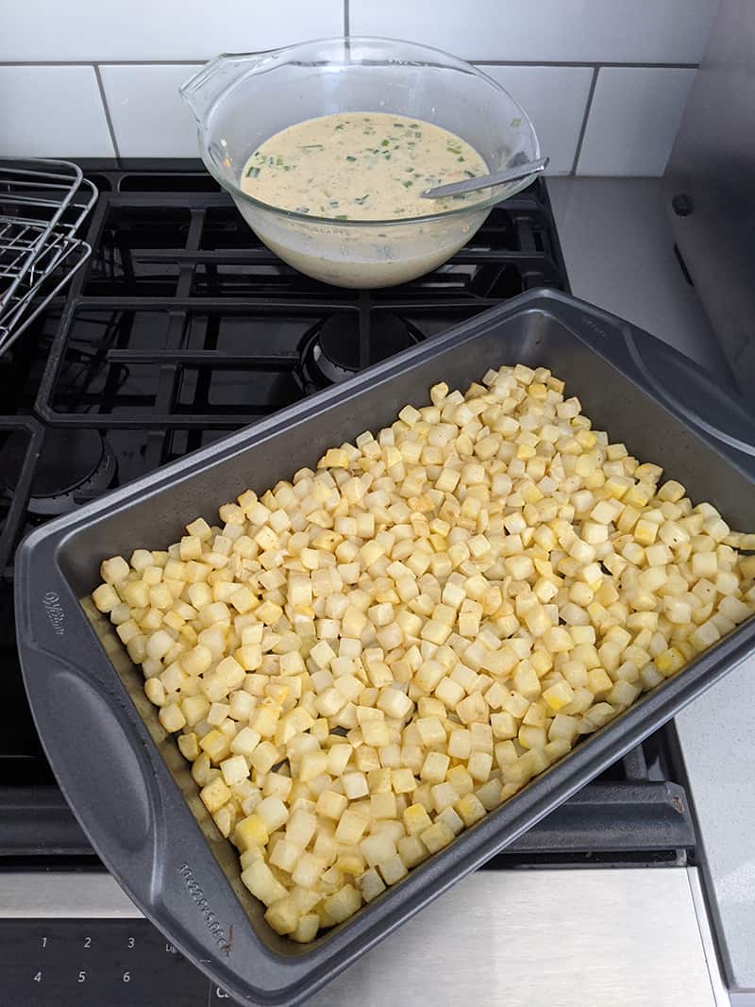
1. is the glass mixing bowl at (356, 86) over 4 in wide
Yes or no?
yes
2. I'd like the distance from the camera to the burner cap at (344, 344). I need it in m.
The burner cap at (344, 344) sits 0.948 m from the camera.
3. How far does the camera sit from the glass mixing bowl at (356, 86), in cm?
From the lens, the glass mixing bowl at (356, 86) is about 100.4 cm away.
